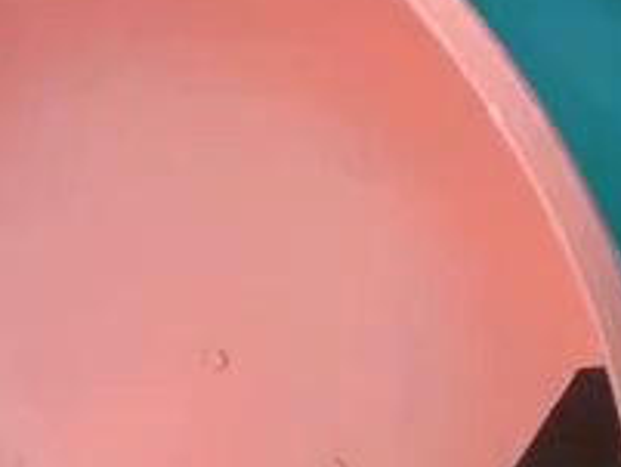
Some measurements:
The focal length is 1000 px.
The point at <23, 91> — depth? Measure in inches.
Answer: About 5.3 inches
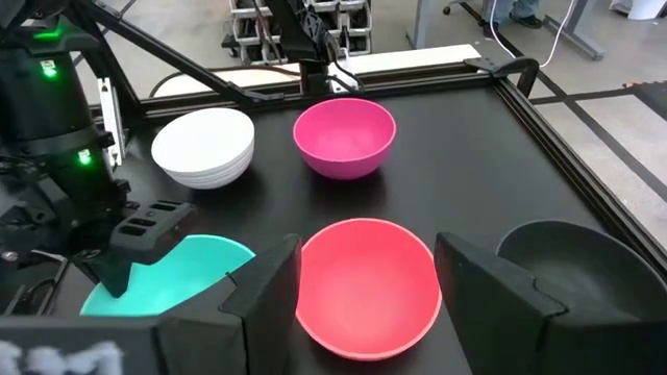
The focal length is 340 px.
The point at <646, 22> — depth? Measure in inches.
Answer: About 105.0 inches
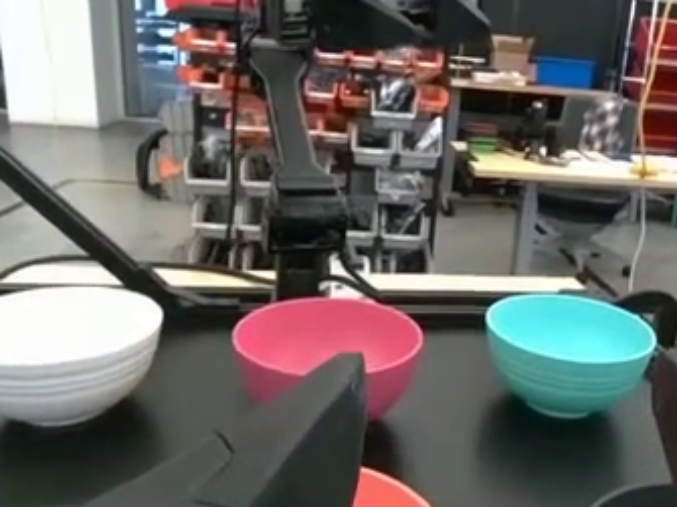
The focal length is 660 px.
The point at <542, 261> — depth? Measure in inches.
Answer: About 139.3 inches
